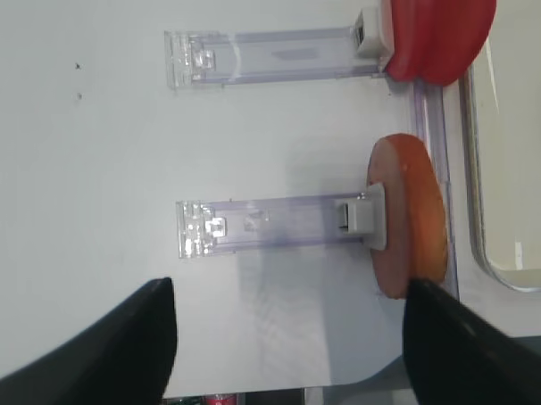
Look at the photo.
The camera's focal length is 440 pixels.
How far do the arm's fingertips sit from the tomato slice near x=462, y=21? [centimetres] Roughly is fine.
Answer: Approximately 19 centimetres.
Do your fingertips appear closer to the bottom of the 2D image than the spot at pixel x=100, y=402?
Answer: No.
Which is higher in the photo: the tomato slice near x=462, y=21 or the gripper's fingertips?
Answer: The tomato slice near x=462, y=21.
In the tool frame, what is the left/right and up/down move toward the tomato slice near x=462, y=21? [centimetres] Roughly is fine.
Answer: Right by 9 centimetres, up by 7 centimetres.
